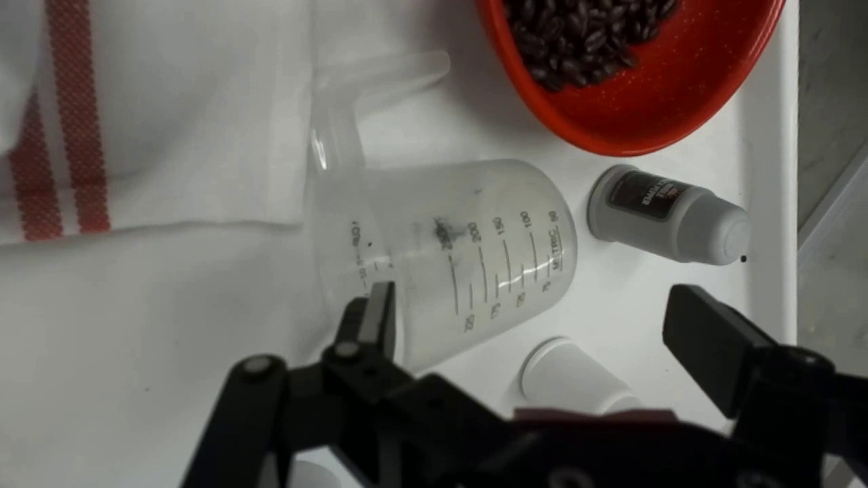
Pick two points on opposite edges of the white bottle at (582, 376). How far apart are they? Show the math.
Physical size ≈ 5.6 cm
Edge pixels: (521, 369), (622, 381)
Size in pixels = sqrt((622 - 521)^2 + (381 - 369)^2) = 102 px
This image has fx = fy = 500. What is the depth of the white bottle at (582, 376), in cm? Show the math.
Distance from the camera = focal length * physical size / size in pixels = 500 * 5.6 / 102 = 27.5 cm
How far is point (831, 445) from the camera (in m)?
0.117
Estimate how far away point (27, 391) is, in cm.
18.3
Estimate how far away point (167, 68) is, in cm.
16.1
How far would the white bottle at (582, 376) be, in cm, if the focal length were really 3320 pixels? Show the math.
Distance from the camera = focal length * physical size / size in pixels = 3320 * 5.6 / 102 = 182.3 cm
